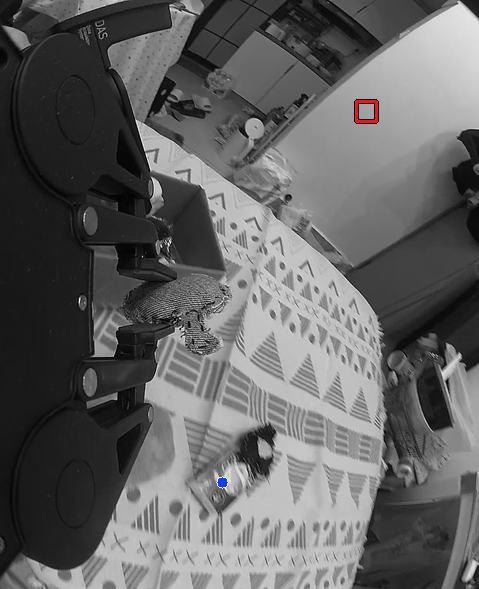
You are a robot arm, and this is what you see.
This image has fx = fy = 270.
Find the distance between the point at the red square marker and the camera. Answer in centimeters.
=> 97.3
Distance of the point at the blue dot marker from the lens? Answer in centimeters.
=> 24.3
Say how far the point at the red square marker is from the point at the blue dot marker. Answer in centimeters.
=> 147.0
